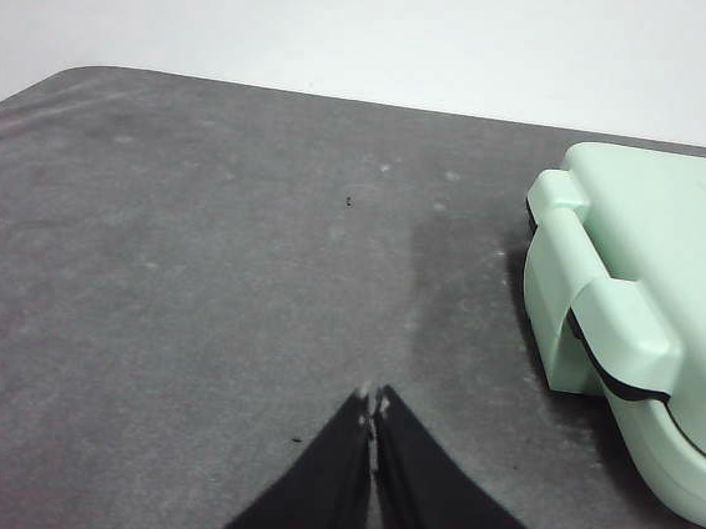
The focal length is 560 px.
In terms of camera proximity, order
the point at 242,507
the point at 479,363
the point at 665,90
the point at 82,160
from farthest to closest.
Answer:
1. the point at 665,90
2. the point at 82,160
3. the point at 479,363
4. the point at 242,507

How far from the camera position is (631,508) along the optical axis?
244mm

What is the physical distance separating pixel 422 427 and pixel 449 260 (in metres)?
0.314

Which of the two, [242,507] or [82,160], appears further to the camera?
[82,160]

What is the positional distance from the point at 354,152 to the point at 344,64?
0.567 ft

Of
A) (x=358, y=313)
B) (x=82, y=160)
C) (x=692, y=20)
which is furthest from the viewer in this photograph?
(x=692, y=20)

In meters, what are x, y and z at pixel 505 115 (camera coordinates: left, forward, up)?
(-0.188, 0.694, 0.184)

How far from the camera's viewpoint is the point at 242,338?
0.311m

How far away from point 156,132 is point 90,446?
36.5 centimetres

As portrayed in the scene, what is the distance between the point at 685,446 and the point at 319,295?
211mm

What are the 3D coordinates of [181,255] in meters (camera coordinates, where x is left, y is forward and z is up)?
(0.111, 0.373, 0.006)

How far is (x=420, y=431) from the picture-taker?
9.5cm

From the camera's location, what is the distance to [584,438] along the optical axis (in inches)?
10.84

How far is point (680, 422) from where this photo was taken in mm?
207

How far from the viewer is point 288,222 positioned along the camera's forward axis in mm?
424

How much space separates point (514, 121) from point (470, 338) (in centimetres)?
44.7

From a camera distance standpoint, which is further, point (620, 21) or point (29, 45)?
point (29, 45)

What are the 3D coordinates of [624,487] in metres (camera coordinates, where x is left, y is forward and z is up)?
(-0.123, 0.254, -0.101)

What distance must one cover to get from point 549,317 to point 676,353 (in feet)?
0.279

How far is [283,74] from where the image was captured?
0.681m

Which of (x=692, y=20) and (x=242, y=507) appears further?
(x=692, y=20)

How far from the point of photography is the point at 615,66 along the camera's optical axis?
2.153ft

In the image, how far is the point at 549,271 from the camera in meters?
0.301
